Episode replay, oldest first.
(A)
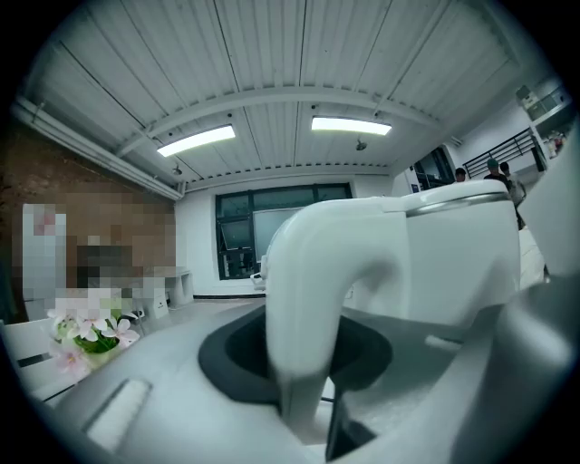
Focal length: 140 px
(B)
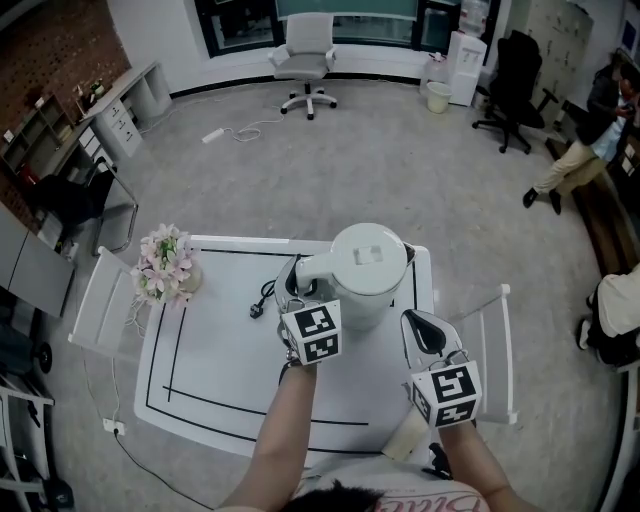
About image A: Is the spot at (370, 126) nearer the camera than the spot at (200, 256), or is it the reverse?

The spot at (370, 126)

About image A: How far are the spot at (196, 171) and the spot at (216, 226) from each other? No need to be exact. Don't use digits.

One hundred thirty-three centimetres

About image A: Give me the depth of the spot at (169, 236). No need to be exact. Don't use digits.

Two hundred fifty-eight centimetres

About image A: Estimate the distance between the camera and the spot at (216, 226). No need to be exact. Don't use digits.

Three hundred four centimetres

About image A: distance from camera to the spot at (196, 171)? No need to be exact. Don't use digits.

Two hundred forty-eight centimetres

